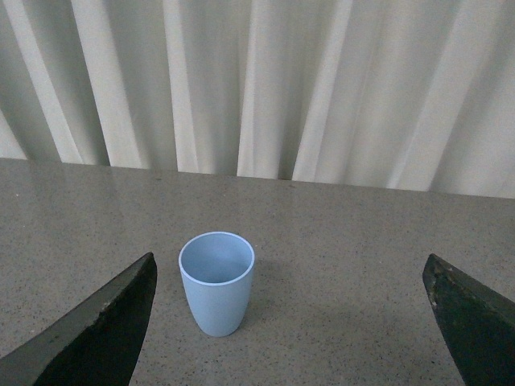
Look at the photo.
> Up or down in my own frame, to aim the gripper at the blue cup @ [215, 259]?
To aim directly at the blue cup @ [215, 259], the end effector must shift, in its own frame, down.
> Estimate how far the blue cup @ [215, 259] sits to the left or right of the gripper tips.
For the blue cup @ [215, 259]: 5.8 centimetres to the left.
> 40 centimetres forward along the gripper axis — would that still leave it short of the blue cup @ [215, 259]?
No.
